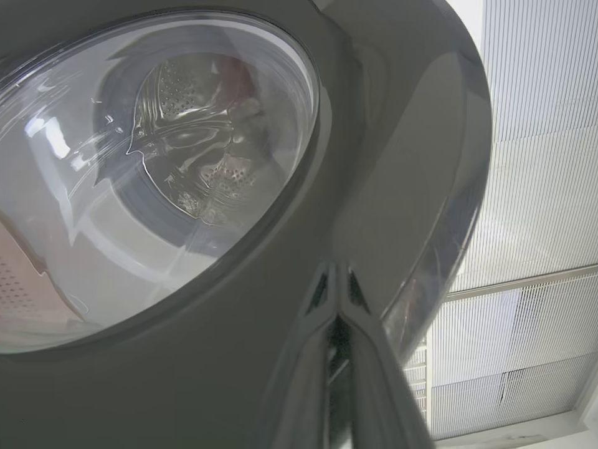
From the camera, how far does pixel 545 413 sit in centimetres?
213.0

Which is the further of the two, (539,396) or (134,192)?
(539,396)

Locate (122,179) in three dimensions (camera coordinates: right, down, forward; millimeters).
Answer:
(-261, -67, 478)

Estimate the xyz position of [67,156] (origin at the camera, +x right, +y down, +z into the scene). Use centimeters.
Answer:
(-31.4, -9.2, 43.9)

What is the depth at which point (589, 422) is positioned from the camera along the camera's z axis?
1985 millimetres

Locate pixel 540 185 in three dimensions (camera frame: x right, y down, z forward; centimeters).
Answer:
(118.2, -19.0, 134.1)

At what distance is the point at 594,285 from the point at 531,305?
0.386 m

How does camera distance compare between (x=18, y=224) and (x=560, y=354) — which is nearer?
(x=18, y=224)

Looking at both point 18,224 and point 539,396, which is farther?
point 539,396

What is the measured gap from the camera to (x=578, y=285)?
5.145ft

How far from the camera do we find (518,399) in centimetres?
205.9

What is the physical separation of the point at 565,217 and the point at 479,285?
0.568 metres

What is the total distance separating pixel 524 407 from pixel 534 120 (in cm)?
216.9

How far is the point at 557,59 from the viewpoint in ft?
3.631

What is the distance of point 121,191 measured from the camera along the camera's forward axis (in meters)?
0.481

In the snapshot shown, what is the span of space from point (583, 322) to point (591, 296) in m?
0.208

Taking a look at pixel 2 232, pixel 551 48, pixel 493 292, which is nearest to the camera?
pixel 2 232

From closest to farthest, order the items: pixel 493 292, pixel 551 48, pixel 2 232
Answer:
pixel 2 232
pixel 551 48
pixel 493 292

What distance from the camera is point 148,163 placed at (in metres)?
0.473

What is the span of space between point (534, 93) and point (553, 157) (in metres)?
0.329

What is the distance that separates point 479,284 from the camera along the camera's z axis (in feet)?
5.353

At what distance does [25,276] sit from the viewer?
0.457 meters

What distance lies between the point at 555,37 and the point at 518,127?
1.233 feet
